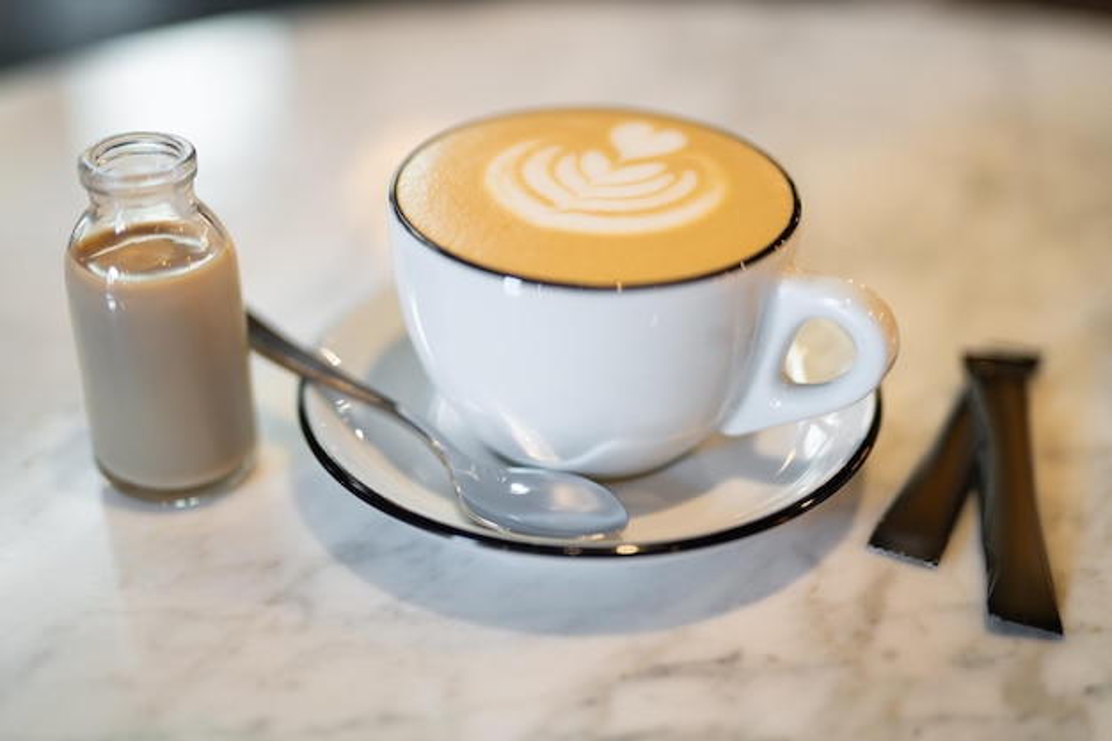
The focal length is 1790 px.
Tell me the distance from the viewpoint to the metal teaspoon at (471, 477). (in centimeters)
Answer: 45.3
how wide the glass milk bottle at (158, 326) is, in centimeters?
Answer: 4.3
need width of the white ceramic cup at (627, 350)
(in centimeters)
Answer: 8.9
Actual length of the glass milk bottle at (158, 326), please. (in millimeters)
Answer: 95
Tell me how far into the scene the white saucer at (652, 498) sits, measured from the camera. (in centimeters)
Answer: 46.4
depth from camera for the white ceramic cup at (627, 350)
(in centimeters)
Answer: 42.8
